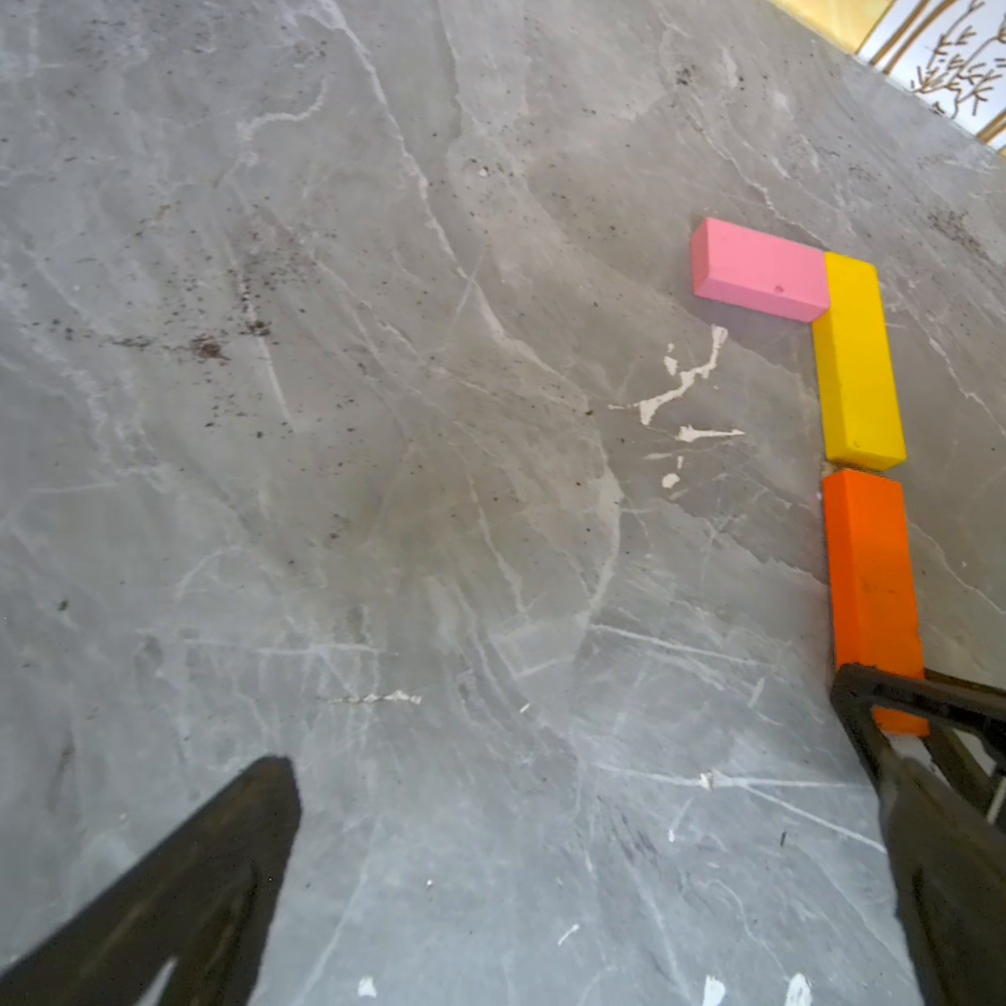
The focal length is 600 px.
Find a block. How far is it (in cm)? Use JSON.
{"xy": [754, 269], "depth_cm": 25.4}
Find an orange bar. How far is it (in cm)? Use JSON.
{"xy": [873, 597], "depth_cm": 22.3}
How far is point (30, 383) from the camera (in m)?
0.168
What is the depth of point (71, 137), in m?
0.191
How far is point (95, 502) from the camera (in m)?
0.164
